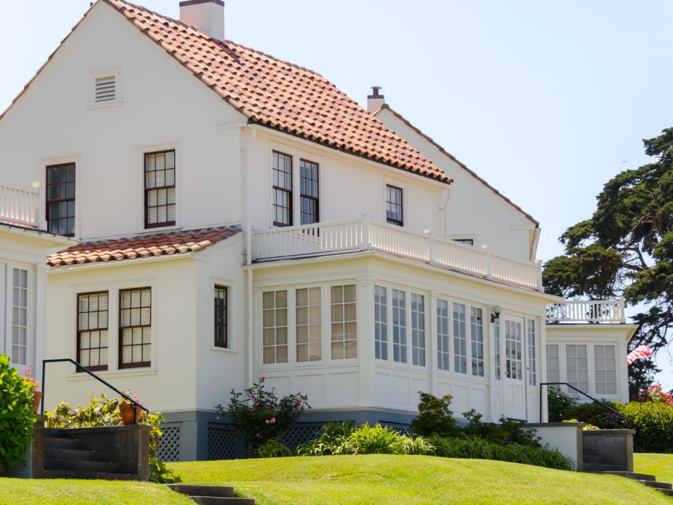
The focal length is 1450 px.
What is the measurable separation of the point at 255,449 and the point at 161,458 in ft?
6.33

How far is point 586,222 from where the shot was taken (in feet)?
190

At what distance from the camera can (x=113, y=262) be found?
101ft

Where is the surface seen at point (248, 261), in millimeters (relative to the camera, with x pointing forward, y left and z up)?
(31408, 1894, -184)

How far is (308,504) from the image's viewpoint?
21.4 meters

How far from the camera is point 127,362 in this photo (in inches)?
1210

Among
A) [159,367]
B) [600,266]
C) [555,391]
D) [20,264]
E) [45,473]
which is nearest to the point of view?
[45,473]

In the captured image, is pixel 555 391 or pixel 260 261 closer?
pixel 260 261

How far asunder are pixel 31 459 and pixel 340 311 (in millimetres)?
10860

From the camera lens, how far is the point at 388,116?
4605cm

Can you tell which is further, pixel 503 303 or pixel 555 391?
pixel 555 391

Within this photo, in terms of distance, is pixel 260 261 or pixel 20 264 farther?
pixel 260 261

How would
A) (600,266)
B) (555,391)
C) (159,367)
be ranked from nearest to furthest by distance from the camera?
(159,367), (555,391), (600,266)

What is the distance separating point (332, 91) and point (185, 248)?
10.9 m

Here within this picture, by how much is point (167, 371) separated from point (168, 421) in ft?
3.41

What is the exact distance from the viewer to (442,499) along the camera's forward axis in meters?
23.1

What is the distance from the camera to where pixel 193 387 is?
2971 centimetres

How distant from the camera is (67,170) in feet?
113

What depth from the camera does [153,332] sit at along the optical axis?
30347 mm

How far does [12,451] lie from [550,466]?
13973mm

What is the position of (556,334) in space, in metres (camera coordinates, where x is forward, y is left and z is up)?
(43.86, -6.63, -2.46)

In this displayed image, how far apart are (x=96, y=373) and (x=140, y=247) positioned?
2.83m

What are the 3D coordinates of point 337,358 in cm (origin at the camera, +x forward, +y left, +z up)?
(3039, -3, -222)
